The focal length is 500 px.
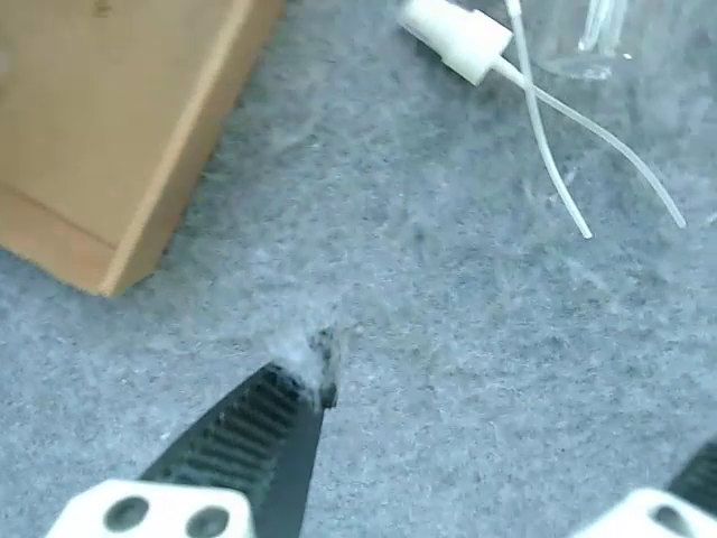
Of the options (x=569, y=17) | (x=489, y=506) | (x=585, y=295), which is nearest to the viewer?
(x=569, y=17)

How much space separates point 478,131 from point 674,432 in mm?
166

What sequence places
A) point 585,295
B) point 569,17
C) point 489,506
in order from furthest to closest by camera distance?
point 489,506, point 585,295, point 569,17

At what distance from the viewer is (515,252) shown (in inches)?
8.84

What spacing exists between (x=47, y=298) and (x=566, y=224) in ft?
0.813

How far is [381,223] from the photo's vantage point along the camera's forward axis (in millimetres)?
227

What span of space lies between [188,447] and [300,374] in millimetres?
30

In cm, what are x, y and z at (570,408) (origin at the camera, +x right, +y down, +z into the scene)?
(10.0, 6.6, 23.8)

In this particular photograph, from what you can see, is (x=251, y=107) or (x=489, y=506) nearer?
(x=251, y=107)

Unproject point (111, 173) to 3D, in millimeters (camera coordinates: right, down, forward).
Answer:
(-113, -43, 232)

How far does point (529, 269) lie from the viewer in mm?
225

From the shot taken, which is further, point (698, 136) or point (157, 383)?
point (157, 383)

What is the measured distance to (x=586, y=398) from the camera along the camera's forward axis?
236 mm

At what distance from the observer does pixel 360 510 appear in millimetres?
260

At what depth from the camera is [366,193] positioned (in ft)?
0.739

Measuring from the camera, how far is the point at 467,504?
254 mm

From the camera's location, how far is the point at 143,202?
0.630 ft

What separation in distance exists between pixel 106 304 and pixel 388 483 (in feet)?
0.542

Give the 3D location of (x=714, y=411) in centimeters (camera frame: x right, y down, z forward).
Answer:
(16.4, 6.7, 23.2)

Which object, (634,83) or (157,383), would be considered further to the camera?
(157,383)

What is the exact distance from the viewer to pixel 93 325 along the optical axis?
251 millimetres

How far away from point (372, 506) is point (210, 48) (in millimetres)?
231
